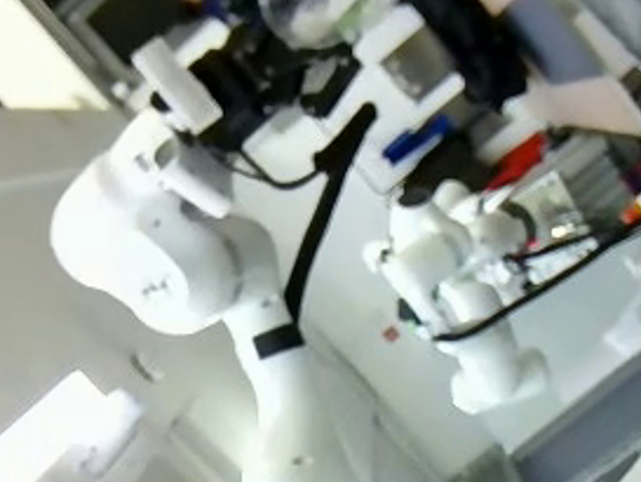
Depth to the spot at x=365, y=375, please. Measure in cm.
581.4
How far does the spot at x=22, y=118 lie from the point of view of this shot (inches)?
171.1
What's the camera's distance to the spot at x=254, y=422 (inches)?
158.3
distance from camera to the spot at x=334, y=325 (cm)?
577.8
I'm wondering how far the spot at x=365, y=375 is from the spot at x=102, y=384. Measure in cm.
294.7
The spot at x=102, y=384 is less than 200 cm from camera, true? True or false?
False
